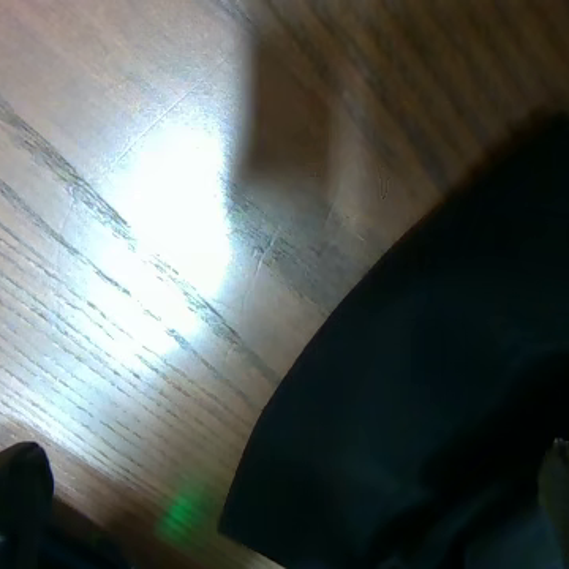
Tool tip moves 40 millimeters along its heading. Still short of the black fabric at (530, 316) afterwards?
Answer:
yes
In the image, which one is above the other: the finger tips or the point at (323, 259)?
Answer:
the point at (323, 259)
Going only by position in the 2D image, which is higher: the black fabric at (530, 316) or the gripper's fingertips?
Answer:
the black fabric at (530, 316)
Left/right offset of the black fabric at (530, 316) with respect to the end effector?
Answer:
74 millimeters to the right
